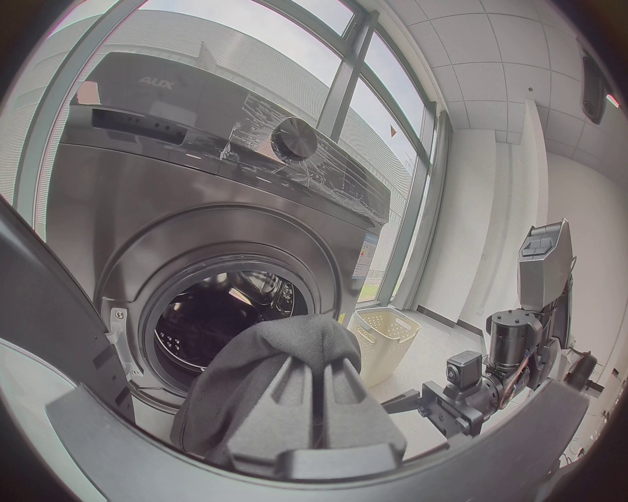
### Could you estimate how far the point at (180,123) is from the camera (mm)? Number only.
116

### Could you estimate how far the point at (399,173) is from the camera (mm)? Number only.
1565

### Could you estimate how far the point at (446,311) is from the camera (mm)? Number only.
1847

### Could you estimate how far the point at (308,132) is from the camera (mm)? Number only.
202

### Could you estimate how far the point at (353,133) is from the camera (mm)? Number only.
1037

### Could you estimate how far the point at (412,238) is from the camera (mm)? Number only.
1912

